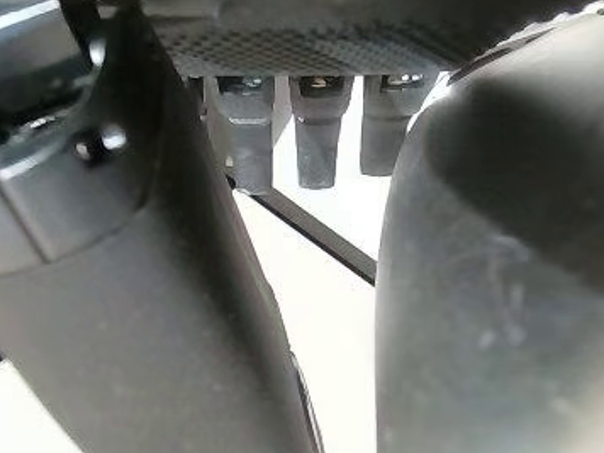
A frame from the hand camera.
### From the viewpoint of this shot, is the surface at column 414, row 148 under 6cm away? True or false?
false

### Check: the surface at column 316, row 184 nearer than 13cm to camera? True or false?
false

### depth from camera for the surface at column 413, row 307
7cm

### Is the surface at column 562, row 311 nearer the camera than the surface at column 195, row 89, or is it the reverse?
the surface at column 562, row 311

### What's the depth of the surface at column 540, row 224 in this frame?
7cm

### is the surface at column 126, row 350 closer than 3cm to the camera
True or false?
false

